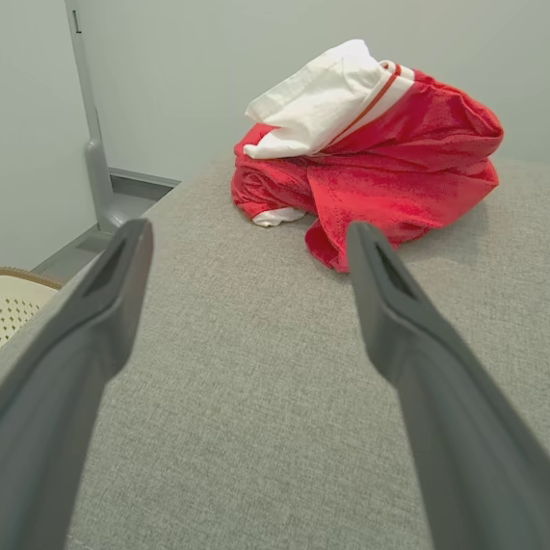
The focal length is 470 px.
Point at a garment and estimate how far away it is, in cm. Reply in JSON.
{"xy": [379, 160], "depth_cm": 34.0}
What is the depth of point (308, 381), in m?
0.260
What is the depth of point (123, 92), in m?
1.015
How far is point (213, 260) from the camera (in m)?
0.350
